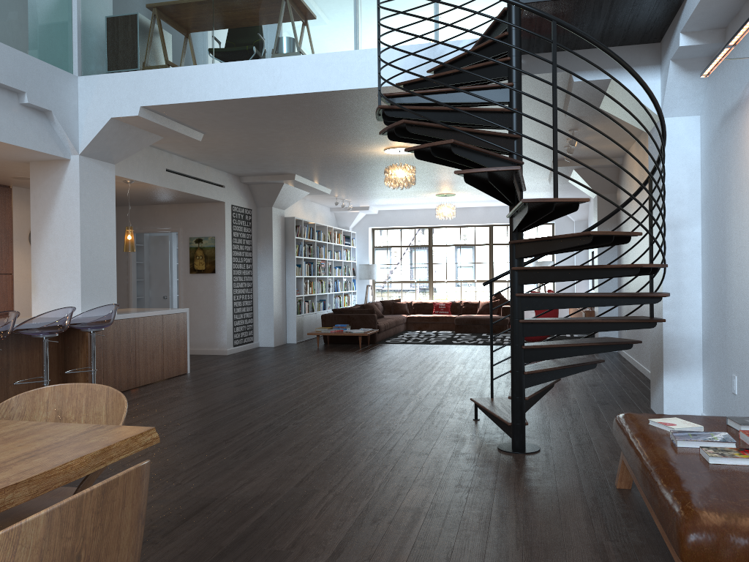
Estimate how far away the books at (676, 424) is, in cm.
332.6
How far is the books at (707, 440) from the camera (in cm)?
300.3
